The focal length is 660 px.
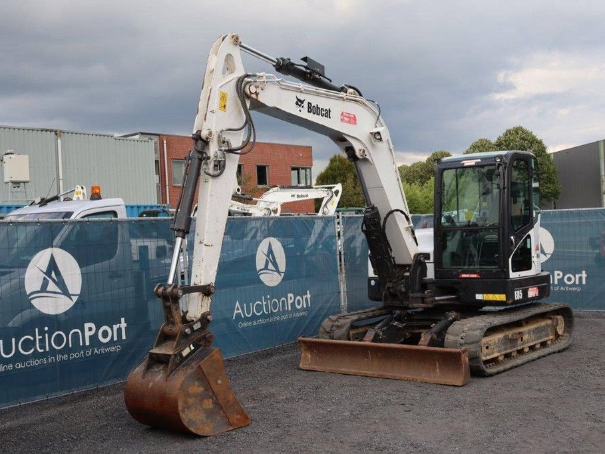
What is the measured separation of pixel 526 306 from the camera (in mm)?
9814

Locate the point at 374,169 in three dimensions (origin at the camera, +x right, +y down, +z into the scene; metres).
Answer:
(0.97, -0.78, 8.87)

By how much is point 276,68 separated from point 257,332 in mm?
4332

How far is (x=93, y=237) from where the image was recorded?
8.31 meters

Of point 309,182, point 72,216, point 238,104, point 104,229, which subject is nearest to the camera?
point 238,104

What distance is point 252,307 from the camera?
10191 millimetres

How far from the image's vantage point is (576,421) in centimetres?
621

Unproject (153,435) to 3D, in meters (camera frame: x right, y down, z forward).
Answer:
(-1.41, 1.96, 6.22)

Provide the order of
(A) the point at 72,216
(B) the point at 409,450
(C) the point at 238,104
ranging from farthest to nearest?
(A) the point at 72,216 > (C) the point at 238,104 > (B) the point at 409,450

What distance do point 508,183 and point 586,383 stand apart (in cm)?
275

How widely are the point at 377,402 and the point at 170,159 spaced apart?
31.2 metres

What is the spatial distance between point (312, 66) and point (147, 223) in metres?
3.06

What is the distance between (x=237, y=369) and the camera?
9.16 metres

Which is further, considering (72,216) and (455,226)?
(72,216)

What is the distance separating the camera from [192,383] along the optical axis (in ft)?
19.3

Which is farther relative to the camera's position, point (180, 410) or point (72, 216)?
point (72, 216)

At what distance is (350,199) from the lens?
162 ft

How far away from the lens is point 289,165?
4302 centimetres

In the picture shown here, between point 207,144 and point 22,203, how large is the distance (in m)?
17.6

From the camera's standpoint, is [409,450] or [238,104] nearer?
[409,450]

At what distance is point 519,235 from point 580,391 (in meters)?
2.39

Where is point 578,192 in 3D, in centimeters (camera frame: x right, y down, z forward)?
(2272, -282, 5369)

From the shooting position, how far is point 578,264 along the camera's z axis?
1285 centimetres
